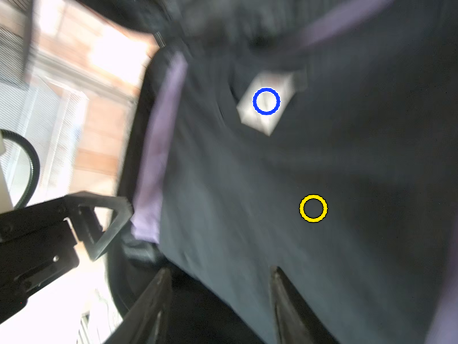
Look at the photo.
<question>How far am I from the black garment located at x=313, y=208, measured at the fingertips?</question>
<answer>About 7.3cm</answer>
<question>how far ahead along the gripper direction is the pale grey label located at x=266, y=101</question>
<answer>About 8.4cm</answer>
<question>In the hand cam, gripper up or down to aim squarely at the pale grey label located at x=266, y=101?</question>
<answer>Up</answer>
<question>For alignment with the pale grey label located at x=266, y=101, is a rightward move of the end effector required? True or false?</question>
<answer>True</answer>
